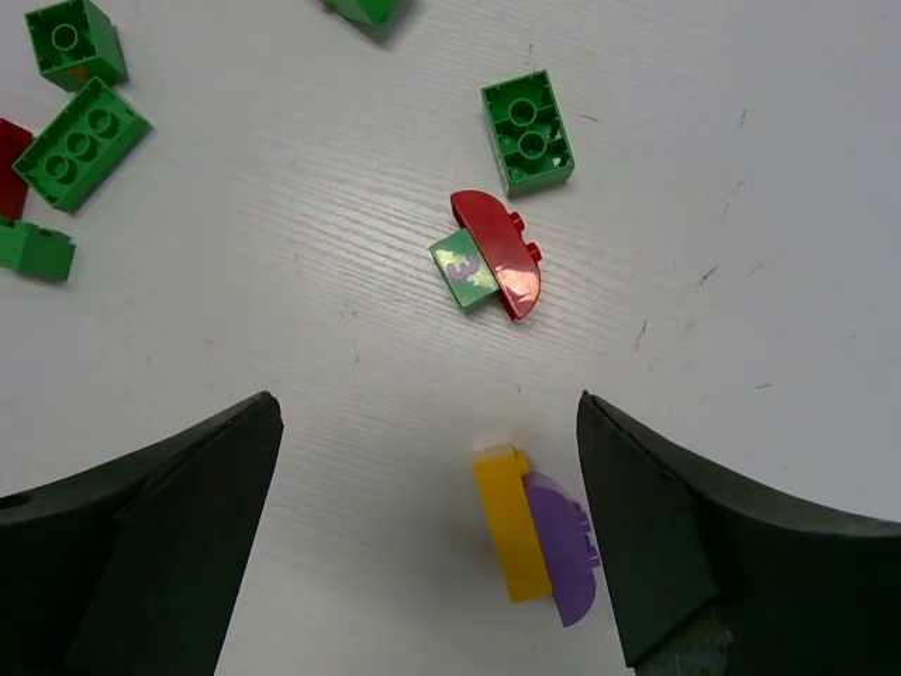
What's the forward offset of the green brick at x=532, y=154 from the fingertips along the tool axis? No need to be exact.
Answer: 16 cm forward.
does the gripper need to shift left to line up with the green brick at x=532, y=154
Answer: No
